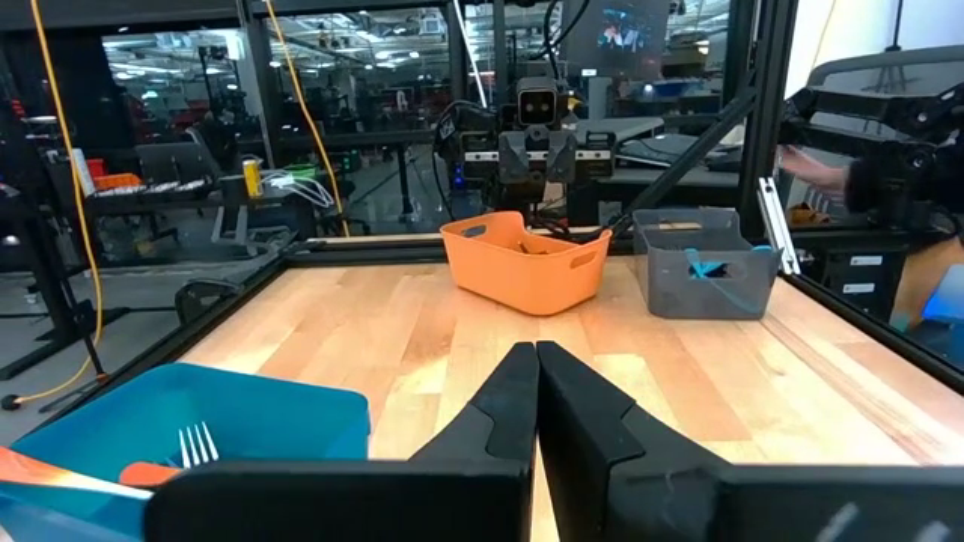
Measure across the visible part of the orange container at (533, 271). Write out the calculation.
Physical span ≈ 19.7 cm
Edge pixels: (447, 247), (600, 278)
Apparent span = sqrt((600 - 447)^2 + (278 - 247)^2) = 156 px
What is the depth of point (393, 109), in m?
3.527
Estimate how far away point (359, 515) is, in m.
0.036
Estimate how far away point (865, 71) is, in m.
0.952
